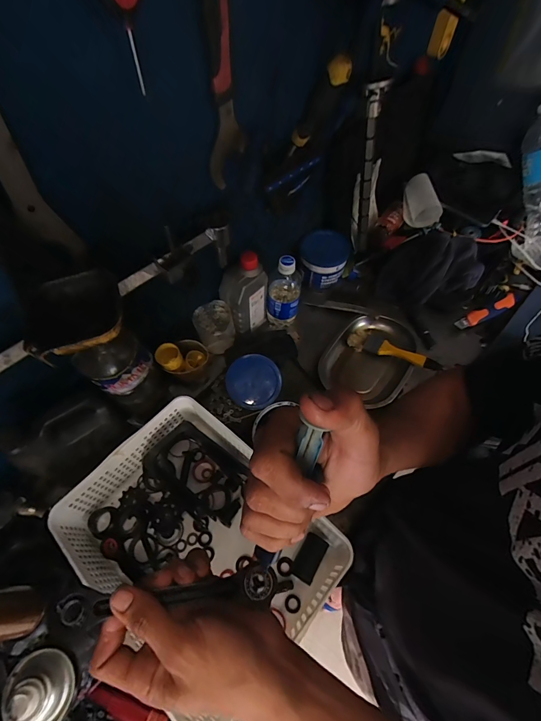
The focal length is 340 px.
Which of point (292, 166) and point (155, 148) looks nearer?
point (155, 148)

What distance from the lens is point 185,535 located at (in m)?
0.50

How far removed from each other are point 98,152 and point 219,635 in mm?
478

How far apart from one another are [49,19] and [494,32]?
0.49m

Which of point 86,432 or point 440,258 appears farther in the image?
point 440,258

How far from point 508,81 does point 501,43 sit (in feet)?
0.25

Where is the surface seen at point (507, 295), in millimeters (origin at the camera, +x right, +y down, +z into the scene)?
(520, -142, 752)

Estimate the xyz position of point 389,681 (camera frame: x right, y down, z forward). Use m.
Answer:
(0.145, 0.390, 0.417)

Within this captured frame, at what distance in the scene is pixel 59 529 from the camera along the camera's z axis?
453mm

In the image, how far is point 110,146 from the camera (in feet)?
1.27

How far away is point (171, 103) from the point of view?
0.38m

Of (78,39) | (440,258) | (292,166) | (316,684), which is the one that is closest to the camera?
(316,684)

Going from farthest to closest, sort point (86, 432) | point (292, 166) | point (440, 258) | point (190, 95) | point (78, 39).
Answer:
point (440, 258) > point (292, 166) > point (86, 432) > point (190, 95) > point (78, 39)

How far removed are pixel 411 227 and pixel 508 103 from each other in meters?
0.28

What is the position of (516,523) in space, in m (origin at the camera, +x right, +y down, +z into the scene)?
(0.165, 0.110, 0.230)

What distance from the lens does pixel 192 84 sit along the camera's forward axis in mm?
377

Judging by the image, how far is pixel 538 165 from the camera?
29.89 inches

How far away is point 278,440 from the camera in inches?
8.18

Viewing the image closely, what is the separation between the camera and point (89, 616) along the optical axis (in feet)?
0.82

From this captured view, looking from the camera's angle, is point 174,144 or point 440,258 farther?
point 440,258

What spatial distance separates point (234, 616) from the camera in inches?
10.43

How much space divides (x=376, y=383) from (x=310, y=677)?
49.2 cm

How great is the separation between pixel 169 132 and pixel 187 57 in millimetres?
76
